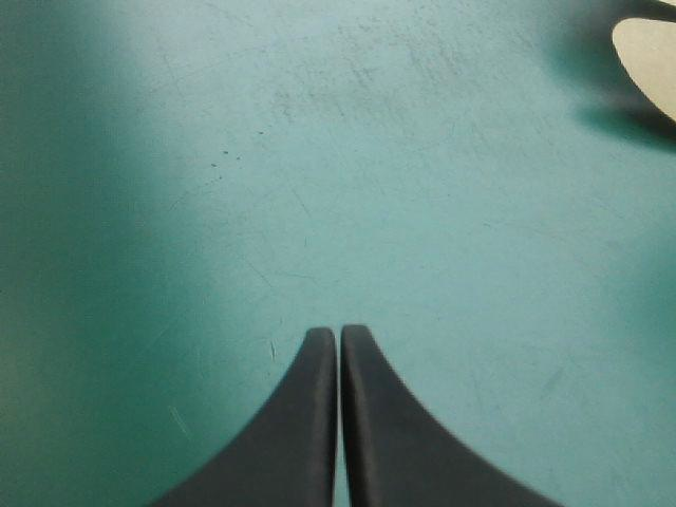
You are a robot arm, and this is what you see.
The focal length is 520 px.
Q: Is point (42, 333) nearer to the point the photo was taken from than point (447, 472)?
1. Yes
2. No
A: 2
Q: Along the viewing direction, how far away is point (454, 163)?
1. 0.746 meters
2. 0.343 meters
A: 2
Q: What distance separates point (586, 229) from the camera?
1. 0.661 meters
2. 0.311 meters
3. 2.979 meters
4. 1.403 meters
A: 2
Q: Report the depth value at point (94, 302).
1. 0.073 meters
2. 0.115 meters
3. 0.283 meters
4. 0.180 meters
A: 3
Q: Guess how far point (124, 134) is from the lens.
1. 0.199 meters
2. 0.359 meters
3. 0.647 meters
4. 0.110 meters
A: 2
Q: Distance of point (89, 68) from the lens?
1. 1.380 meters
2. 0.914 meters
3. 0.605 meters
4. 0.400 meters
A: 4
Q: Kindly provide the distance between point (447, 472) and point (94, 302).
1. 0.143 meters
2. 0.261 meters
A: 2
